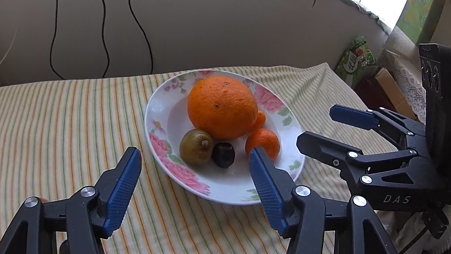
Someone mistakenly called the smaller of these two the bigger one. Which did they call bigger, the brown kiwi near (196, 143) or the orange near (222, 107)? The brown kiwi.
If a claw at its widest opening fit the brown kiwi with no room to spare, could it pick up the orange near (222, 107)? No.
